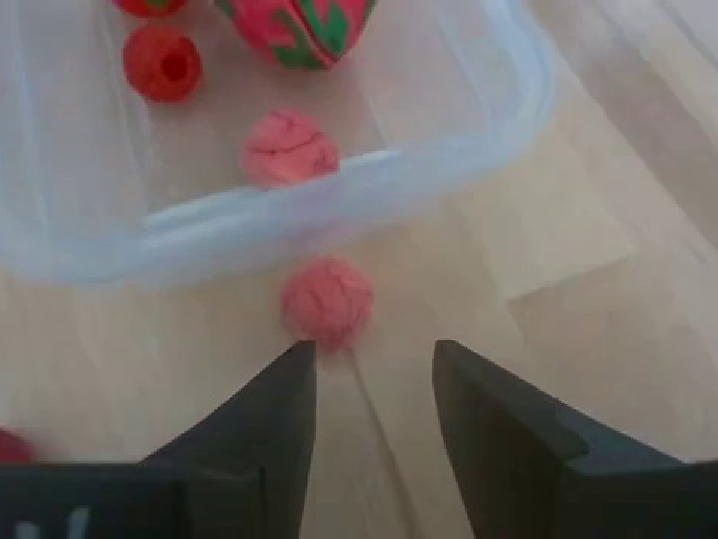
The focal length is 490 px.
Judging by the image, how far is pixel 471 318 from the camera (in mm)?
139

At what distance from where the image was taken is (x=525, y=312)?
140 mm

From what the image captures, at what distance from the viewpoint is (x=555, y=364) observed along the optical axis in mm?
135

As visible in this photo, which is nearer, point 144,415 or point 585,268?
point 144,415

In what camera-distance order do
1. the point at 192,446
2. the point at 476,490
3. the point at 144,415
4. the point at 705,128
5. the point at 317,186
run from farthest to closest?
the point at 705,128 > the point at 317,186 > the point at 144,415 > the point at 476,490 > the point at 192,446

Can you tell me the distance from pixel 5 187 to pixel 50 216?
0.019 m

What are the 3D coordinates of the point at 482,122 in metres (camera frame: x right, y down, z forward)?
(0.042, -0.050, 0.166)

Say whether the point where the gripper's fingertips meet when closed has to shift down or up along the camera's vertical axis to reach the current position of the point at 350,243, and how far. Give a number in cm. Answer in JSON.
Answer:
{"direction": "up", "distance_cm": 2.7}

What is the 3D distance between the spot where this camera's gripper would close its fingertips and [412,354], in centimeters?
2.7

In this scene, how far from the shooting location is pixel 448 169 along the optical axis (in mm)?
157

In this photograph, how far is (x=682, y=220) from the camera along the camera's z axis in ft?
0.510

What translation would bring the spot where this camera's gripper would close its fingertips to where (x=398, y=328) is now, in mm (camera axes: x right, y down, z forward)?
(6, -3, 27)

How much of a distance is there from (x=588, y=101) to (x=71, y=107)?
17.9cm

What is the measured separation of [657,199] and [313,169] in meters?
0.111

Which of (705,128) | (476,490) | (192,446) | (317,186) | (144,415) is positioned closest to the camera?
(192,446)

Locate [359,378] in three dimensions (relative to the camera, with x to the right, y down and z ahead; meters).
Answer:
(0.000, 0.029, 0.131)

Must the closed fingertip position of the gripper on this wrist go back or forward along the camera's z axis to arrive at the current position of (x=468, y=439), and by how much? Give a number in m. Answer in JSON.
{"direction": "back", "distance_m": 0.023}

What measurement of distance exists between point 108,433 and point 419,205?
108mm

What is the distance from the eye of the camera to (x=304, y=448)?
0.084 metres

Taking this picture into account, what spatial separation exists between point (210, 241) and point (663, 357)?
0.133 metres

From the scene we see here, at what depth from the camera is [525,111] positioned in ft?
0.555

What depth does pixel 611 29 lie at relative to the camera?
0.187 meters

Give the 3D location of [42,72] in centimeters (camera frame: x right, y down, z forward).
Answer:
(-11.2, -7.0, 16.6)

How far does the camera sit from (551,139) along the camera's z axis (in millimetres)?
165

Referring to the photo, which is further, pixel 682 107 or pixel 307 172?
pixel 682 107

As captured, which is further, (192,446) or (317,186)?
(317,186)

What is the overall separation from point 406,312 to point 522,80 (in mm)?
98
